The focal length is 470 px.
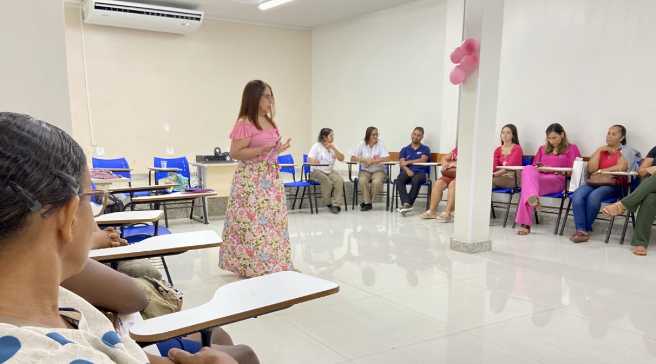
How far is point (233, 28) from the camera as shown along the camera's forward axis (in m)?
8.42

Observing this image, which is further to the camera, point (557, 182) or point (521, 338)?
point (557, 182)

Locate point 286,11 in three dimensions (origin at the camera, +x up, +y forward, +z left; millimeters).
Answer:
(2848, 7898, 701)

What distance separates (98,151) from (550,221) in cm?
661

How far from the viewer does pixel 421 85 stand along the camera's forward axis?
23.7ft

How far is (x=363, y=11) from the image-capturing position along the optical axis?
7.89 m

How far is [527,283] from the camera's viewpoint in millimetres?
3377

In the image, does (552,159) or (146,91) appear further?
(146,91)

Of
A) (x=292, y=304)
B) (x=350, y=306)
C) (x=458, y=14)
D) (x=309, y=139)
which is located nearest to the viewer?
(x=292, y=304)

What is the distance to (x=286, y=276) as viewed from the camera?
5.16 feet

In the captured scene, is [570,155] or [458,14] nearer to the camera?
[570,155]

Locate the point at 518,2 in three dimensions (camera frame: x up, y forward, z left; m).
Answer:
(2.29, 6.01, -2.43)

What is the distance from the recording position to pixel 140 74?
25.3 feet

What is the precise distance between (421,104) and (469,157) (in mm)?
3213

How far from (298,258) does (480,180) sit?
5.82 ft

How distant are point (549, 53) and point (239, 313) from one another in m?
5.63

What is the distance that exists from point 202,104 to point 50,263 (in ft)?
25.9

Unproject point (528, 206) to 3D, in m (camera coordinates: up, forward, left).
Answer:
(-0.28, 5.34, -2.28)

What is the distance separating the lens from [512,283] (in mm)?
3377

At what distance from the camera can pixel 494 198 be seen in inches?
251

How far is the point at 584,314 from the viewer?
9.12ft

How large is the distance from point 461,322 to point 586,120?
151 inches

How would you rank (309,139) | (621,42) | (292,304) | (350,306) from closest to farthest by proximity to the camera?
(292,304)
(350,306)
(621,42)
(309,139)
